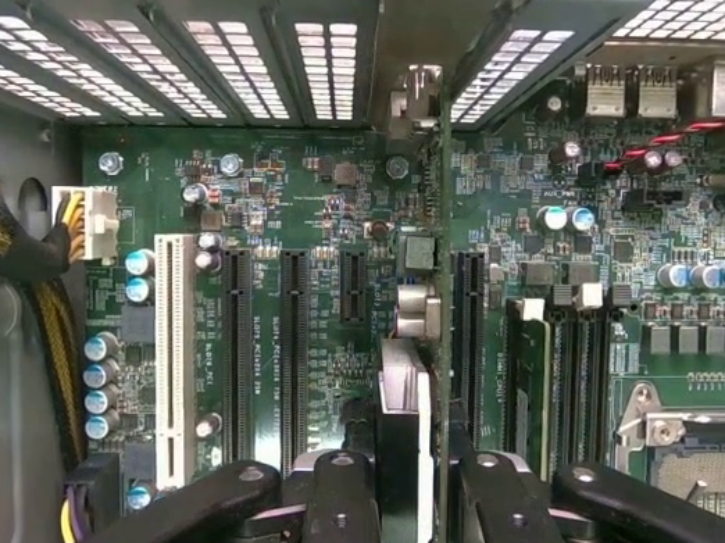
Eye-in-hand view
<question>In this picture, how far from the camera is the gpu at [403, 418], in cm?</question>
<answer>That's 12 cm.</answer>
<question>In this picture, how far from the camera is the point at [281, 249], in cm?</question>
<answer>That's 19 cm.</answer>
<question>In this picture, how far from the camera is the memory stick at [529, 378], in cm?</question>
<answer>That's 18 cm.</answer>
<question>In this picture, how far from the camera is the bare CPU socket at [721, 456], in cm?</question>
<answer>That's 20 cm.</answer>
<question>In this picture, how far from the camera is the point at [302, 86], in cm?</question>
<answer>That's 14 cm.</answer>
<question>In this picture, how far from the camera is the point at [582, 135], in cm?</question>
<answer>That's 19 cm.</answer>
